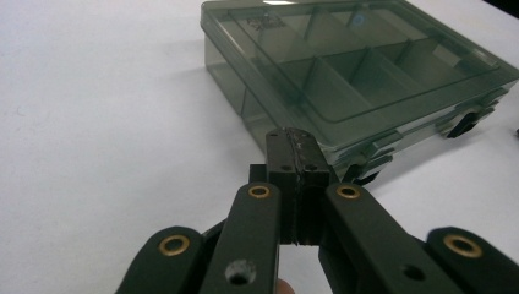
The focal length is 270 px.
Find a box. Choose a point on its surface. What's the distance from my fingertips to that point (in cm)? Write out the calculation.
Where the fingertips would meet: pixel (283, 151), depth ≈ 11.2 cm
Box: pixel (351, 70), depth ≈ 19.3 cm
Forward = object depth − fingertip depth = 19.3 − 11.2 = 8.1 cm
Right of the fingertips ≈ 5.8 cm
Down from the fingertips ≈ -5.8 cm
Distance = √(forward² + right² + down²) = √(8.1² + 5.8² + (-5.8)²) = 11.5 cm
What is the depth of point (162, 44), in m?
0.21
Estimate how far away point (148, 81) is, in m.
0.18
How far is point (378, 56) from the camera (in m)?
0.18
